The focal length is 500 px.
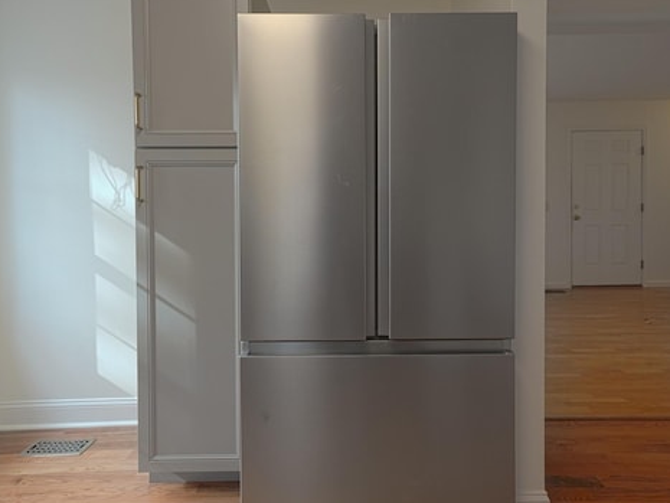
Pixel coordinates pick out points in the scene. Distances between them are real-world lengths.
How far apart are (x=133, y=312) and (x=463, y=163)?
1807 millimetres

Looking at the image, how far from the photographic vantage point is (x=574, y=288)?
6.02m

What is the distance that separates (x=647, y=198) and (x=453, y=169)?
5.65 m

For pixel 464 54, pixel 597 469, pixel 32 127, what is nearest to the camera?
pixel 464 54

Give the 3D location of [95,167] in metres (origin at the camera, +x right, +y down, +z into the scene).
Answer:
(-1.16, -0.41, 2.49)

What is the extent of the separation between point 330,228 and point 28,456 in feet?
5.97

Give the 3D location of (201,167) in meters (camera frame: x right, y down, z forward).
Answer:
(-0.50, -0.32, 1.88)

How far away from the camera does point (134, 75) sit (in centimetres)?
186

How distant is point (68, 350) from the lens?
8.45 ft

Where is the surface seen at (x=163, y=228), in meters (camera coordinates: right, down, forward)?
(-0.64, -0.09, 1.91)

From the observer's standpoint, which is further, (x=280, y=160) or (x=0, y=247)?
(x=0, y=247)

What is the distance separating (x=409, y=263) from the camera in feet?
5.07

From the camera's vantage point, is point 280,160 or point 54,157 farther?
point 54,157

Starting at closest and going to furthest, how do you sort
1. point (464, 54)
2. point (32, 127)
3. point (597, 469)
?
point (464, 54)
point (597, 469)
point (32, 127)

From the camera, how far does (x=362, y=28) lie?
148 cm

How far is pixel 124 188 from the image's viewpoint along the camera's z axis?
248cm

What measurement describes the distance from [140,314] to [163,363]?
0.20 meters

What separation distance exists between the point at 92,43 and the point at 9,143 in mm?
628

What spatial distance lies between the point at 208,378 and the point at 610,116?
19.5ft

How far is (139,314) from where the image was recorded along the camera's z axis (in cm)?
192

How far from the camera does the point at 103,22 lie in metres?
2.41

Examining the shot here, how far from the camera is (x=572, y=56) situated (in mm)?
3999
